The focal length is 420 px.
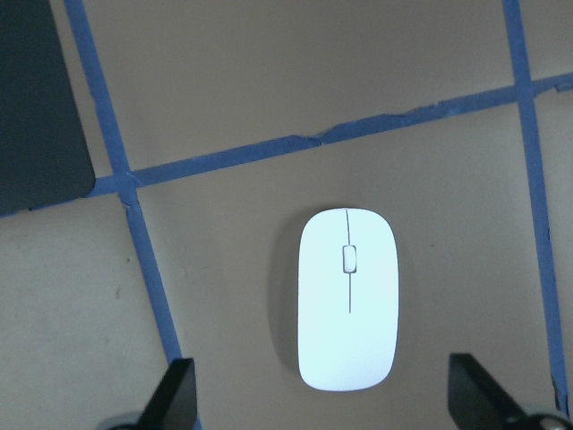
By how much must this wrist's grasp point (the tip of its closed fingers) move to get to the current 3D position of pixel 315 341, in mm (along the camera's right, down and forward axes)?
(4, 17, 87)

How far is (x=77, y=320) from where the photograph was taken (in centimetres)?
25.6

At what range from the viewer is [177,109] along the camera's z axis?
237mm

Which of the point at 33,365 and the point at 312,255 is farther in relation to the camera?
the point at 33,365

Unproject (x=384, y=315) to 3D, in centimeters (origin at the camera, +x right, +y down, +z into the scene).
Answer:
(5.7, 5.9, 24.5)

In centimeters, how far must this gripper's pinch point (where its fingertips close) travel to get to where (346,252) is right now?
8.8

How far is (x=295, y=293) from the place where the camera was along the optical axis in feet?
0.85

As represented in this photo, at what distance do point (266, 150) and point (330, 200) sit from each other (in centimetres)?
4.8

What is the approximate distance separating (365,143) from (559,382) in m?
0.21

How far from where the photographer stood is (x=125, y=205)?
0.804 feet

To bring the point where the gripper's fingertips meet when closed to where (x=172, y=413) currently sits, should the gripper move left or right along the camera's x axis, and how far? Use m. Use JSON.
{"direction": "left", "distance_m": 0.044}

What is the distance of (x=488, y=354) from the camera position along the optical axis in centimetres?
27.3

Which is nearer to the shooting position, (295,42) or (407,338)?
(295,42)

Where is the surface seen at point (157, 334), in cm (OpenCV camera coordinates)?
(-8.2, 7.5, 26.0)

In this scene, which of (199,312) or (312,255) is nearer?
(312,255)

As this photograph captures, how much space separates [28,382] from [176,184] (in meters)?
0.16

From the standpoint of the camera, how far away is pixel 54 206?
0.24m

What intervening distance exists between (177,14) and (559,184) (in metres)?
0.25

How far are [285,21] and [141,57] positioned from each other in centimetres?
8.2

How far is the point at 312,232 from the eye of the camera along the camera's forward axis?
9.33 inches

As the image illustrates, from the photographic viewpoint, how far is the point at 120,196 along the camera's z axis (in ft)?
0.80

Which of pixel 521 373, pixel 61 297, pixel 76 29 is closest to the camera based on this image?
pixel 76 29

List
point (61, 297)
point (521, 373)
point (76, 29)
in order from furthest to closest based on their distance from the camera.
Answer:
1. point (521, 373)
2. point (61, 297)
3. point (76, 29)

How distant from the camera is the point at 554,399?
11.02 inches

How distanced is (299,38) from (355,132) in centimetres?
6.1

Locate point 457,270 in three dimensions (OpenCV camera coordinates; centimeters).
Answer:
(10.6, 3.5, 26.2)

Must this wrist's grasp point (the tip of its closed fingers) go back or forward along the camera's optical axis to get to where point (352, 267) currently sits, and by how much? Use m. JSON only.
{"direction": "forward", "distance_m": 0.078}
